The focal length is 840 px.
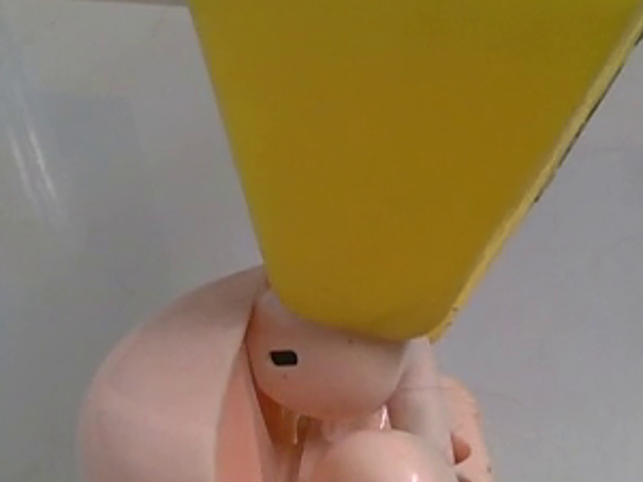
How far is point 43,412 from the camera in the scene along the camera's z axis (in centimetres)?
33.9

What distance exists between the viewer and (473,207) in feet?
0.210

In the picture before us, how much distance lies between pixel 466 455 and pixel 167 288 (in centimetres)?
32.3

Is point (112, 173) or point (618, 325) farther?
point (112, 173)

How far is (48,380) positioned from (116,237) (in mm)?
101

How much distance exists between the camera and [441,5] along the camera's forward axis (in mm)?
54

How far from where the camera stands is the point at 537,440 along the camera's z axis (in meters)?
0.305

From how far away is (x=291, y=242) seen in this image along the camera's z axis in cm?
7.1

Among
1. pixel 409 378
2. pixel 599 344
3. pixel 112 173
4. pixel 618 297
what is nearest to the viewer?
pixel 409 378

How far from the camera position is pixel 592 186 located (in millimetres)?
439

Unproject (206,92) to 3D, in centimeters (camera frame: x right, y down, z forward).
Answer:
(-7.4, -9.6, 56.4)

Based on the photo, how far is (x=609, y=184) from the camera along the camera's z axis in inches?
17.32

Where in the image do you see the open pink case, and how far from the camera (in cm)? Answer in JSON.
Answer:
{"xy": [159, 455], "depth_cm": 7.0}

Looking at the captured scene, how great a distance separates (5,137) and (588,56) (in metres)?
0.526

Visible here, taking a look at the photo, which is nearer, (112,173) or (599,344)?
(599,344)

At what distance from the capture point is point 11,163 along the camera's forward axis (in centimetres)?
50.8

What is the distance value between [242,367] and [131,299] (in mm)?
325

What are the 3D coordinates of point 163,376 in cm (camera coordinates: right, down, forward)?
(-1.4, 1.2, 7.5)
